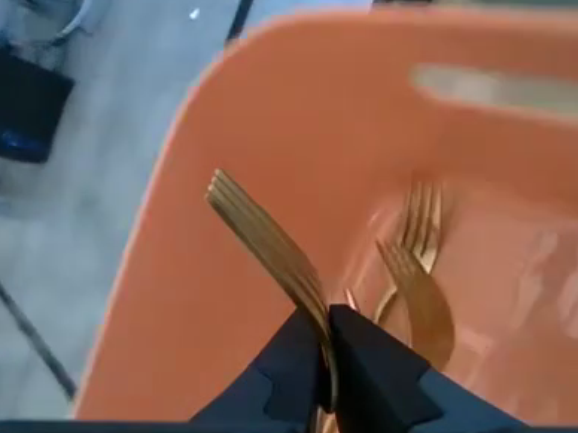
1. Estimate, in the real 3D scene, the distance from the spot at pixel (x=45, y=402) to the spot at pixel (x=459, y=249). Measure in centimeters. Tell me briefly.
Approximately 226.8 centimetres.
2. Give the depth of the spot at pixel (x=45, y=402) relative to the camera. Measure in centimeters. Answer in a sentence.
It's about 201.2 centimetres away.
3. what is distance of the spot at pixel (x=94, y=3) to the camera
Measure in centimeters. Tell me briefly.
Roughly 241.4 centimetres from the viewpoint.
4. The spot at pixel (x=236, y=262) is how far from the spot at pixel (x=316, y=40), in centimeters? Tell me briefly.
Straight line: 7.9 centimetres.
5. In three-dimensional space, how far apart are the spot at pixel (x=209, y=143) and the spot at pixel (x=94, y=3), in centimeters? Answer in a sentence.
The distance is about 266.2 centimetres.
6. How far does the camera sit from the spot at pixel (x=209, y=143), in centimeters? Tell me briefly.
Estimated at 15.2 centimetres.
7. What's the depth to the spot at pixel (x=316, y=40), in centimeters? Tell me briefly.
14.8 centimetres.
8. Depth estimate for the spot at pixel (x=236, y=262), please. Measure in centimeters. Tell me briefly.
Around 17.4 centimetres.
